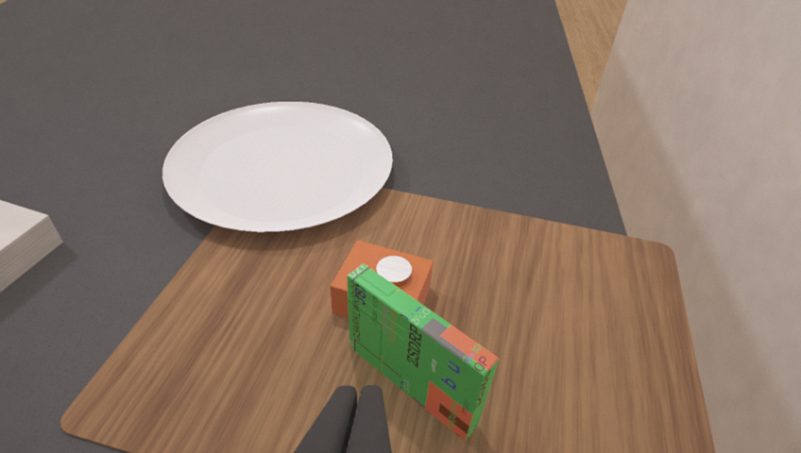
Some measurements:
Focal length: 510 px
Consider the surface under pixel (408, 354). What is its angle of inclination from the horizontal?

90°

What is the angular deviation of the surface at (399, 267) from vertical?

90°

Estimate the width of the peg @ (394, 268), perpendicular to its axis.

0.027 m

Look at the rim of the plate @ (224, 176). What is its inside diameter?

0.232 m

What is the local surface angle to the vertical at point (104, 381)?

90°

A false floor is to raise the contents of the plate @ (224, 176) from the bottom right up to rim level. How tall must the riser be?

0.016 m

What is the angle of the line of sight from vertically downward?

48°

